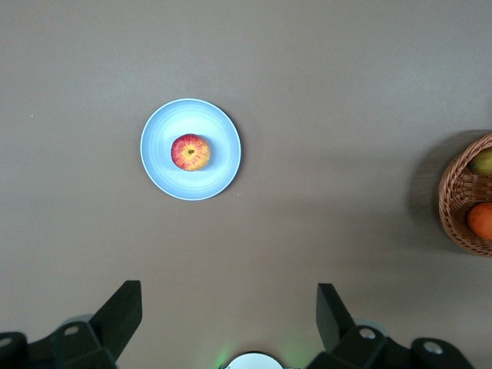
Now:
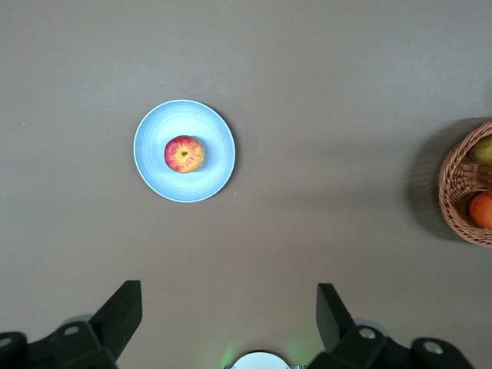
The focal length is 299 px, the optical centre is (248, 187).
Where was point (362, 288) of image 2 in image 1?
[359, 293]
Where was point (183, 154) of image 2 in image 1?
[190, 152]
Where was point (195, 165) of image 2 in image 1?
[201, 164]
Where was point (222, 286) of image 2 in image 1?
[221, 285]
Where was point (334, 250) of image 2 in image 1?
[334, 254]
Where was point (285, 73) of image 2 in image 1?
[293, 77]
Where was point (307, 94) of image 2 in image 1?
[314, 99]
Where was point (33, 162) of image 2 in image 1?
[39, 154]
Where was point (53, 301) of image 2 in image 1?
[50, 294]
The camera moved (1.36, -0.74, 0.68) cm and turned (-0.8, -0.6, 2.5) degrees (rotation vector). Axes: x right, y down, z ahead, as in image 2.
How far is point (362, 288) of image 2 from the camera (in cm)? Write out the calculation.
Same point in image 1: (359, 293)
Lens distortion: small
With the camera's turn undone = (359, 293) rotated by (0.8, 0.6, -2.5) degrees = (366, 284)
Parallax in x = 366 − 362 = 4 px, too small to triangulate
Estimated depth ≈ 65.0 cm
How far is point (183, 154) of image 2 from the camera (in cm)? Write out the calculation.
Same point in image 1: (190, 152)
Lens distortion: small
With the camera's turn undone = (190, 152) rotated by (0.8, 0.6, -2.5) degrees = (192, 150)
Parallax in x = 192 − 183 = 9 px, too small to triangulate
Estimated depth ≈ 53.2 cm
